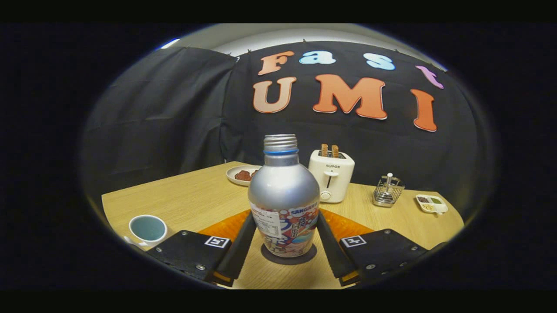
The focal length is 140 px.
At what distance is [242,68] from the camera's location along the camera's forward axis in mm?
745

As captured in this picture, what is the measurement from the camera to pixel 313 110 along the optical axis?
638mm

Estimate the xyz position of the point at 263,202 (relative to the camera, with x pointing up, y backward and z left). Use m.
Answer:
(-0.035, -0.103, 0.014)

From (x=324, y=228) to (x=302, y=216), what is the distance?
25 mm

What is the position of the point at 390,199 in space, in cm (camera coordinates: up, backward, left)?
(-13.0, -32.9, -33.0)

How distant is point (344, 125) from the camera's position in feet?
1.933

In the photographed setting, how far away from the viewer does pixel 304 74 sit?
1.973 ft

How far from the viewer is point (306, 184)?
10.6 cm

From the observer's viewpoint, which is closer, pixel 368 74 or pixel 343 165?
pixel 343 165

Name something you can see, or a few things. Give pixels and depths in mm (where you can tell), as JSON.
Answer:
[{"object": "cup", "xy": [148, 229]}, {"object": "toaster", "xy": [331, 175], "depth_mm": 343}, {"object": "small divided dish", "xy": [431, 203]}, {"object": "dark round coaster", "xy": [289, 257]}, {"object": "plate", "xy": [236, 181], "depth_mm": 475}, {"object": "wire basket", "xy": [388, 190]}]

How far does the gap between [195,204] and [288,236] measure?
1.122ft

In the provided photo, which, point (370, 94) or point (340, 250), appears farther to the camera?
point (370, 94)

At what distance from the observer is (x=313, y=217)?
4.46 inches

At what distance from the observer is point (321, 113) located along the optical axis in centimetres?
62.5

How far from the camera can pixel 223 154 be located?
3.014 feet

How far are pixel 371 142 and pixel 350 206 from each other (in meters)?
0.376

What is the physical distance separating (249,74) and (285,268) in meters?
1.060

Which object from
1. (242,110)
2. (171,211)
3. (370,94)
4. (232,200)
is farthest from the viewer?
(242,110)
